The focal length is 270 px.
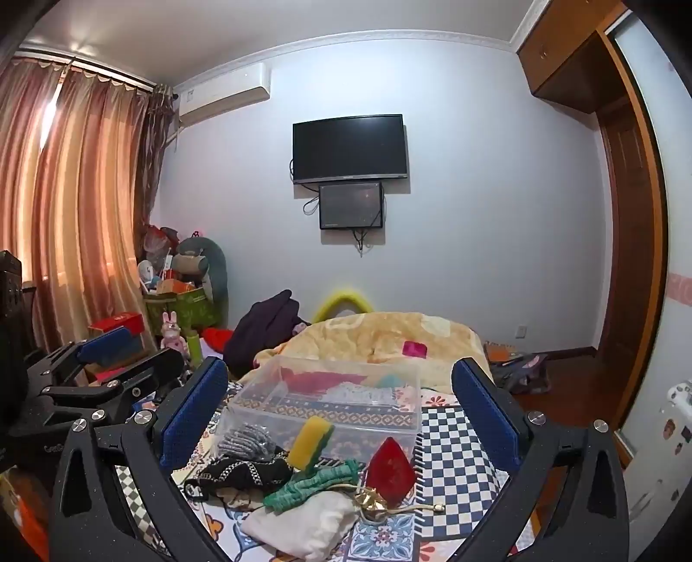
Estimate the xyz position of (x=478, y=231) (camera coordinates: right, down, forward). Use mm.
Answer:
(903, -356, 1524)

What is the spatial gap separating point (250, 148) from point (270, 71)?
0.708m

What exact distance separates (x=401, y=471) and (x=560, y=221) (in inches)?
78.72

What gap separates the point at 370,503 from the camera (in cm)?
21.0

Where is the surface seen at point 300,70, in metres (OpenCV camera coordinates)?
(-0.282, -1.631, 1.508)

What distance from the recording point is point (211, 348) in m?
1.208

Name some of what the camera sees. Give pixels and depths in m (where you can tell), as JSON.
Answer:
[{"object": "yellow sponge", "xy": [309, 443], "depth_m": 0.249}, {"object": "clear plastic bin", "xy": [328, 399]}, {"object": "green knit cloth", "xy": [312, 486], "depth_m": 0.222}, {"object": "white cloth", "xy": [302, 522]}, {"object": "black chained bag", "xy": [242, 471], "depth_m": 0.232}]

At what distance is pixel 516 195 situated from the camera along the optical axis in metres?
1.415

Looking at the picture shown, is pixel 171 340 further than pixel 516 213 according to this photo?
No

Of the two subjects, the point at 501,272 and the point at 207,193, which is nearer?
the point at 501,272

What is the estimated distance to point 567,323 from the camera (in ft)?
4.892

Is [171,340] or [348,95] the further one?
[348,95]

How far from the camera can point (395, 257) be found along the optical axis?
1.670 metres

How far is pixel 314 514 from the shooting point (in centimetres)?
19.2

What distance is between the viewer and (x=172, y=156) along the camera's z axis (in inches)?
72.57

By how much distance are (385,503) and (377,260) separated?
155.1 centimetres

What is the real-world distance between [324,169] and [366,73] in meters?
0.830

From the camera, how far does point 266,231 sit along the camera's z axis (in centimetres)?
180.1
